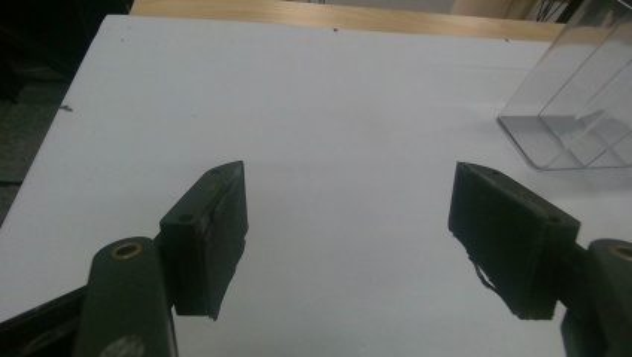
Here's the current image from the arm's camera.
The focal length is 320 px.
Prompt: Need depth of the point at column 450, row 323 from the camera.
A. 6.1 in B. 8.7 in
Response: A

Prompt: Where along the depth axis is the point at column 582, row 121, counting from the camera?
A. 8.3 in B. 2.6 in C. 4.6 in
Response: A

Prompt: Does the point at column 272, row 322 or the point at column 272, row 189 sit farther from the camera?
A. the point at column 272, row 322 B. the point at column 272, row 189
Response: B

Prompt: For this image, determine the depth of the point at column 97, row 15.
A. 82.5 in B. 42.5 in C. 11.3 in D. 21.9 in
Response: B

